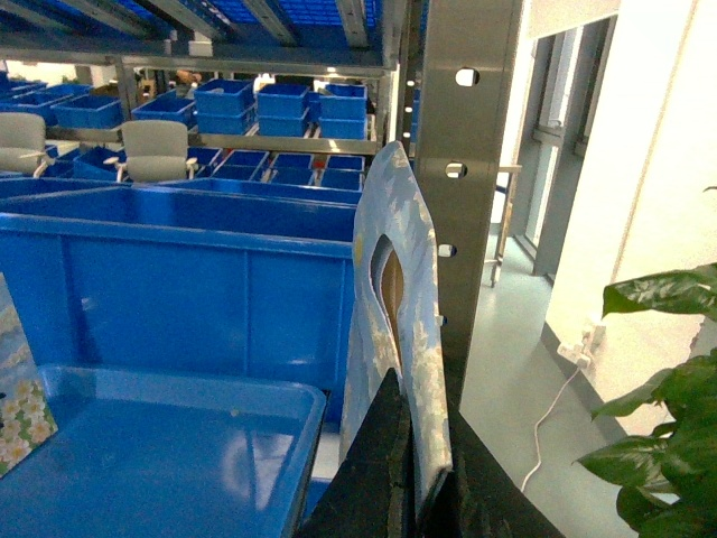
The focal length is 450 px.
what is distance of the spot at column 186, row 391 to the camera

46.7 cm

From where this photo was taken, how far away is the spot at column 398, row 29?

73.7 cm

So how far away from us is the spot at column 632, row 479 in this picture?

92.1 cm

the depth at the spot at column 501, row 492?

6.6 cm

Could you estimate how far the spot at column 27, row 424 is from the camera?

37.9 cm

